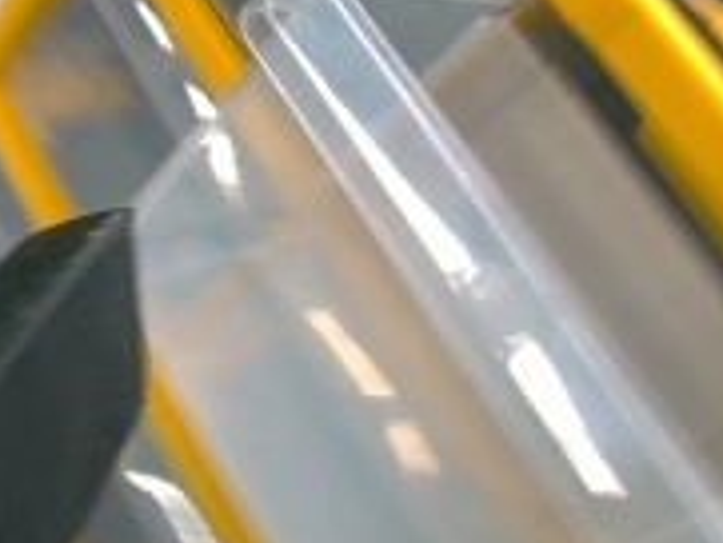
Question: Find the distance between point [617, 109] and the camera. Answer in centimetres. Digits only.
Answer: 19.8

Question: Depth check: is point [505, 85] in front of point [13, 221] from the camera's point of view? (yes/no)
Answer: yes

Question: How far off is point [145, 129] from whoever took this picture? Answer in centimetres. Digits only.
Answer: 28.1

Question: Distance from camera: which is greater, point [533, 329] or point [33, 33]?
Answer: point [33, 33]

